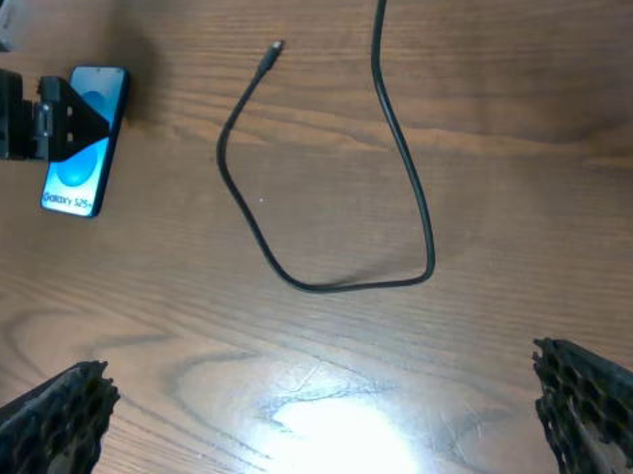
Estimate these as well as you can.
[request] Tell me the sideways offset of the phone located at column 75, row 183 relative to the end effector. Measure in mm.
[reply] That's 236 millimeters to the left.
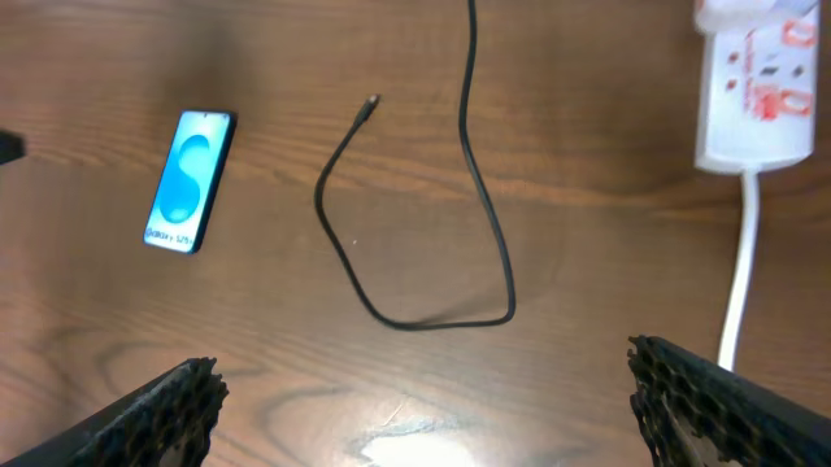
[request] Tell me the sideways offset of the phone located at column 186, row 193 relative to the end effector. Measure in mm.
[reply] That's 242 millimeters to the left.
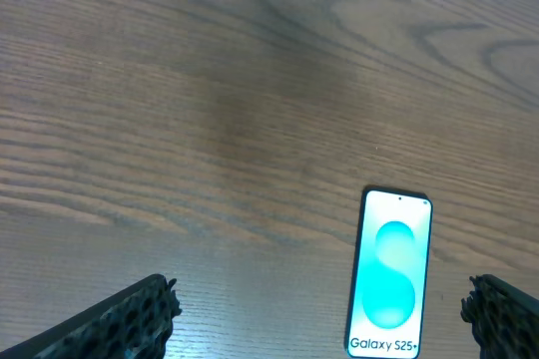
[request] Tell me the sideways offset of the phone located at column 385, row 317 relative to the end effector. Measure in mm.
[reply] That's 64 millimeters to the right.
